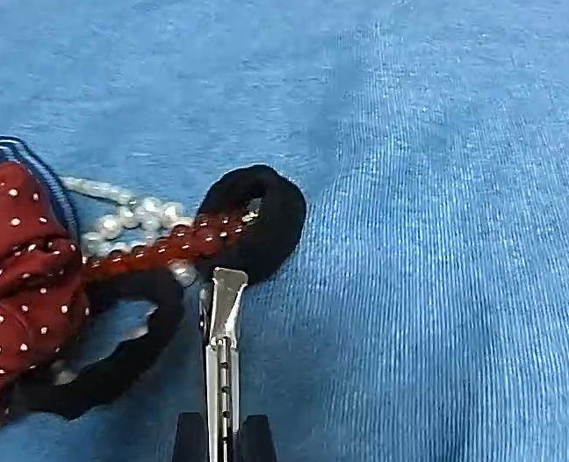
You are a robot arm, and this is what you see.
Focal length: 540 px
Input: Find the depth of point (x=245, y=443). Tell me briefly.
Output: About 4 inches from the camera.
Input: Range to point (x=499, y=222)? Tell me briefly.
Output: Depth: 7 inches.
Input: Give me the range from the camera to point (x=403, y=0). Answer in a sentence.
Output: It's 11 inches away.
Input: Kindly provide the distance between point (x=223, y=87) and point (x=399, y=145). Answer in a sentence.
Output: It's about 3 inches.
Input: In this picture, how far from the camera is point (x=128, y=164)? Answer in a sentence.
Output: Its depth is about 8 inches.
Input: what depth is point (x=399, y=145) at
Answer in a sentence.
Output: Its depth is about 8 inches.
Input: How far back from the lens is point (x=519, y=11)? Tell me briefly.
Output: Maybe 10 inches.
